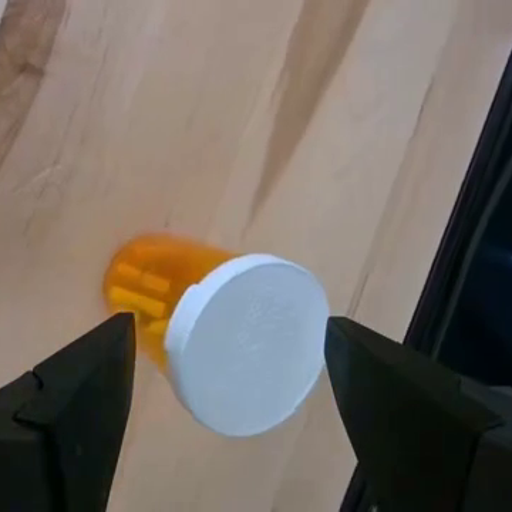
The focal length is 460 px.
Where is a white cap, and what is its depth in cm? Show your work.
Position in the image: (243, 343)
Endpoints: (206, 424), (287, 261)
Size in the image = sqrt((287 - 206)^2 + (424 - 261)^2) = 182 px
Physical size: about 4.5 cm
Depth = focal length * physical size / size in the image = 460 * 4.5 / 182 = 11.4 cm
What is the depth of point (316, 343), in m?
0.12
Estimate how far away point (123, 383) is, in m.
0.10
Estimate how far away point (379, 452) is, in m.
0.08
